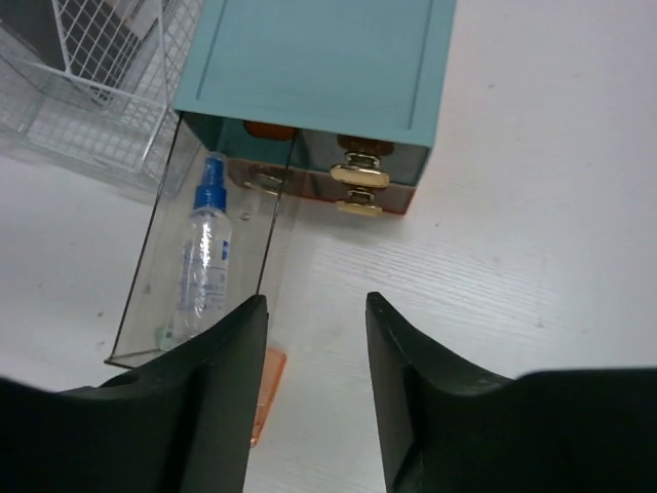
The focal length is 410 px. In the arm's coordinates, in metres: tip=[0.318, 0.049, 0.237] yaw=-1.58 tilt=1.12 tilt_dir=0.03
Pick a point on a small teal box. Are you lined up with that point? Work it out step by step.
Small teal box: at (345, 74)
Spot straight below the gripper: (347, 331)
Gap right in the image ~ 0.011 m
Gap up in the image ~ 0.147 m
Image right, in the arm's axes = (cos(yaw), sin(yaw)) = (cos(-1.58), sin(-1.58)) = (-0.009, -1.000)
Image up, in the arm's axes = (-sin(yaw), cos(yaw)) = (1.000, -0.009)
Move = gap right * image right + gap up * image up = 0.011 * (-0.009, -1.000) + 0.147 * (1.000, -0.009) = (0.147, -0.012) m
Target = tip + move = (0.318, 0.049) + (0.147, -0.012) = (0.465, 0.037) m
Length of the move = sqrt(0.147**2 + (-0.012)**2) = 0.147 m
Lined up (within 0.02 m)? 0.147 >= 0.02, so no
